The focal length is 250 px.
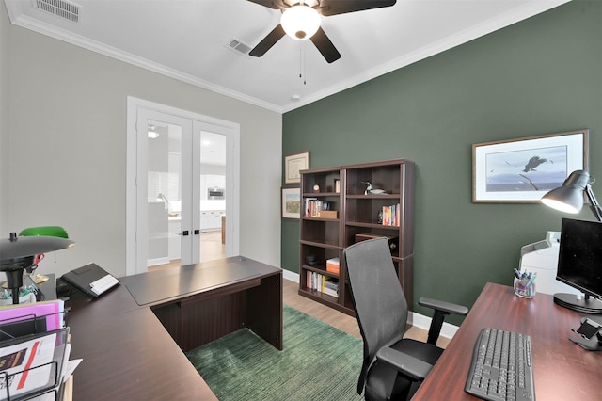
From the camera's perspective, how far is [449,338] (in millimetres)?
2426

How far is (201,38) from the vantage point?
96.0 inches

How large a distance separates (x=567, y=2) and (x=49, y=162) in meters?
4.55

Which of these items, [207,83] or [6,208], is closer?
[6,208]

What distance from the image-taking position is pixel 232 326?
2406mm

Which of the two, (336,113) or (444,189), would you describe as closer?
(444,189)

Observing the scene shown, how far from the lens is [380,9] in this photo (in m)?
2.04

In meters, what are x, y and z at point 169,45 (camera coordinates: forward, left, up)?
(2.55, 1.36, 1.60)

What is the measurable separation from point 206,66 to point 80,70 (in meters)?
1.21

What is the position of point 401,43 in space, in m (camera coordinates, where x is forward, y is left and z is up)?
(2.49, -1.02, 1.59)

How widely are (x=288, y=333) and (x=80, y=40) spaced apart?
3.56 meters

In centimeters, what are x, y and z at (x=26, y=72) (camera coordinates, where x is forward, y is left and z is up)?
(219, 245, 114)

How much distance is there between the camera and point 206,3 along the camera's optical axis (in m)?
2.01

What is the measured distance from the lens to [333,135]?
3.52 metres

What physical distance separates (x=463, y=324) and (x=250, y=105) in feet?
12.2

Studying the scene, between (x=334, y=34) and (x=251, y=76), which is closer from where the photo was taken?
(x=334, y=34)

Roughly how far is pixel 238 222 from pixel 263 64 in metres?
2.15

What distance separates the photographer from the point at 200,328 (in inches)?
86.0

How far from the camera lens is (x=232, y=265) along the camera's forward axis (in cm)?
220

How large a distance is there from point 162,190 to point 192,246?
802mm

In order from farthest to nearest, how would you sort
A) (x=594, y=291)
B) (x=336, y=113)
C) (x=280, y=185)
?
(x=280, y=185) → (x=336, y=113) → (x=594, y=291)

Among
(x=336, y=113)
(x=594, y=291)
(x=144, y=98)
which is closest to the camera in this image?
(x=594, y=291)

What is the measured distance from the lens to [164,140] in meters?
3.04
